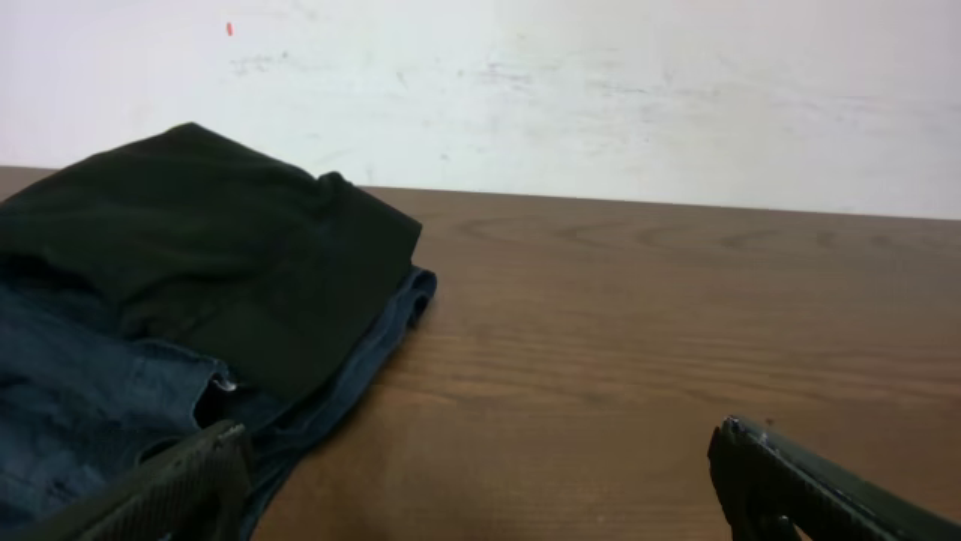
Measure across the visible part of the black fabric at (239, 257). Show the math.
True size ~ 20.8 cm
Opposite edges: (42, 181), (379, 312)
Apparent size = sqrt((379 - 42)**2 + (312 - 181)**2) = 362 px
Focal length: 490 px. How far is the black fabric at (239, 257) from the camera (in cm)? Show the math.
Distance from the camera = focal length * true size / apparent size = 490 * 20.8 / 362 = 28.2 cm
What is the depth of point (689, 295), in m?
0.46
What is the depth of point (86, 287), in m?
0.23
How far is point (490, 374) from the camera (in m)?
0.35
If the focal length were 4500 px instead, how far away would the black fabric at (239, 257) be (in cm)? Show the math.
Distance from the camera = focal length * true size / apparent size = 4500 * 20.8 / 362 = 258.6 cm
